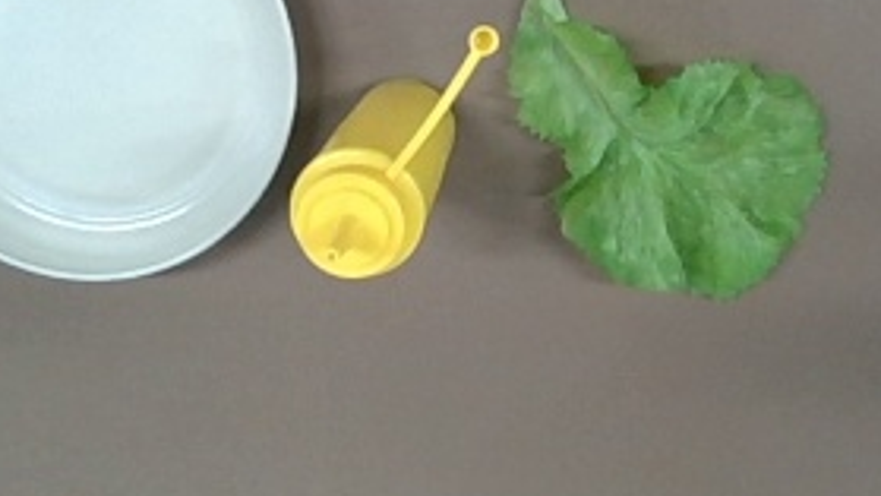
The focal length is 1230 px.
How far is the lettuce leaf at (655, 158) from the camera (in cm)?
55.8
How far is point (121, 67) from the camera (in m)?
0.557
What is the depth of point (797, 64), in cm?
54.8
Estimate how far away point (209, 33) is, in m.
0.550
